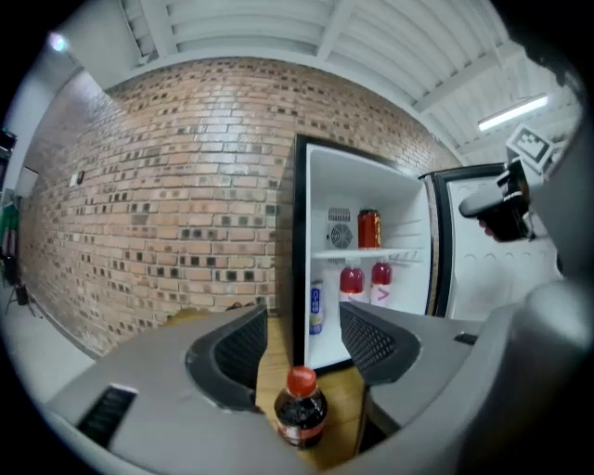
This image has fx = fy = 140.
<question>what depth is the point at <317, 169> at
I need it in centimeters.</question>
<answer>about 29.9 cm</answer>
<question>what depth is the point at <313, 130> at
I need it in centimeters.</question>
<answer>about 69.4 cm</answer>
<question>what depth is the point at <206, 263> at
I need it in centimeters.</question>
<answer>about 54.9 cm</answer>
